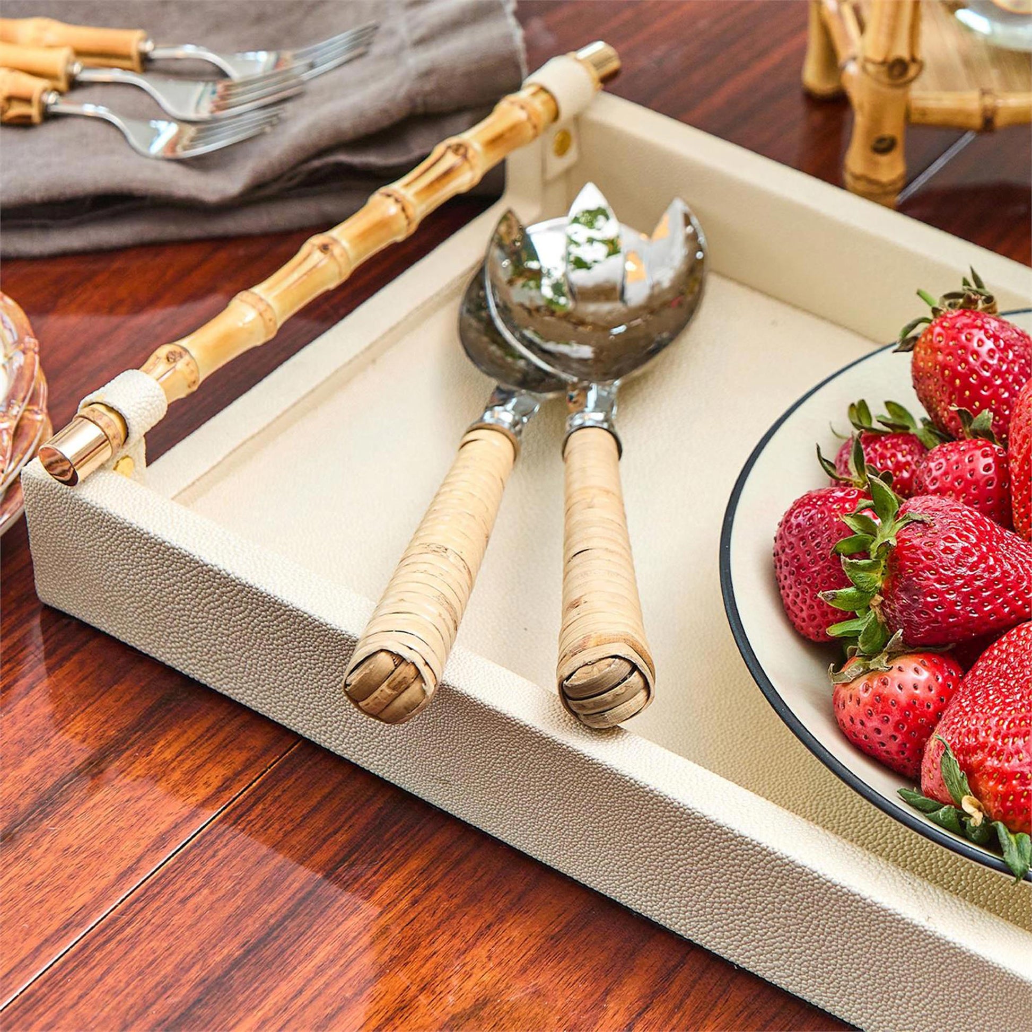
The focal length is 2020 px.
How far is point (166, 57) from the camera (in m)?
0.775
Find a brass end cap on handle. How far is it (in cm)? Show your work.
Position in the image: (84, 445)
Edges: (49, 473), (119, 415)
Span in pixels = √((119 − 49)² + (473 − 415)²) = 91 px
Real span ≈ 2.5 cm
Distance from the camera = focal length × real span / span in pixels = 2020 × 2.5 / 91 = 55.5 cm
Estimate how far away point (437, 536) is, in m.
0.532
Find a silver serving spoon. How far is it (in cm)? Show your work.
Position in the image: (596, 343)
Edges: (592, 187), (601, 724)
Span in pixels = √((601 − 592)² + (724 − 187)²) = 537 px
Real span ≈ 17.3 cm
Distance from the camera = focal length × real span / span in pixels = 2020 × 17.3 / 537 = 65.1 cm
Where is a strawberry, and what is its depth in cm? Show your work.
Position in the image: (815, 552)
Edges: (797, 629), (857, 447)
Span in pixels = √((857 − 797)² + (629 − 447)²) = 192 px
Real span ≈ 5.2 cm
Distance from the camera = focal length × real span / span in pixels = 2020 × 5.2 / 192 = 54.7 cm
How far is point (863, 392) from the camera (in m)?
0.615
